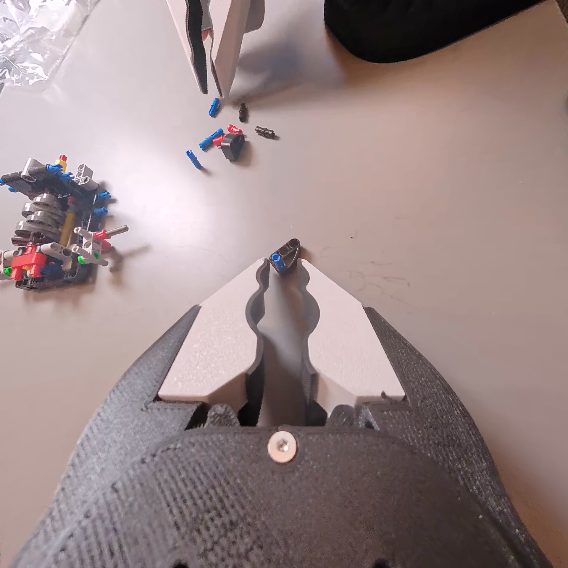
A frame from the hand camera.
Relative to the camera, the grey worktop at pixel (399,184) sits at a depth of 0.161 meters.
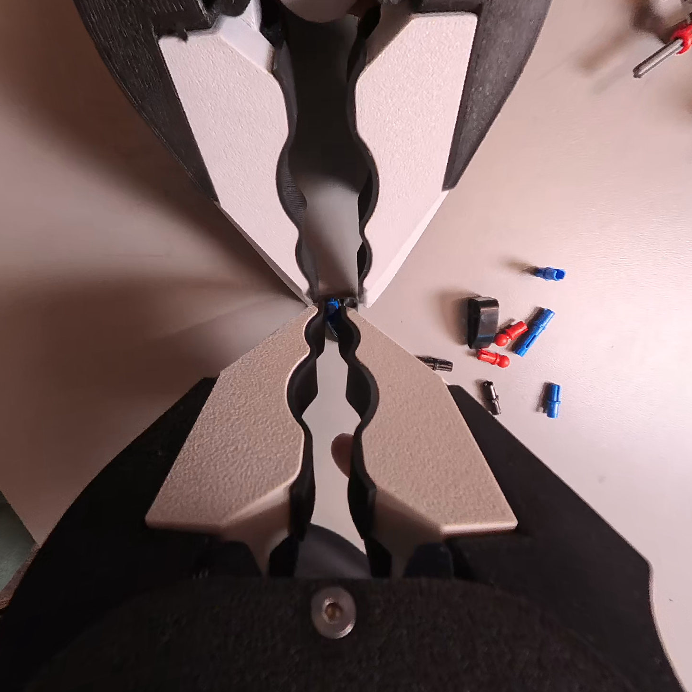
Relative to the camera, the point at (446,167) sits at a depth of 0.103 meters.
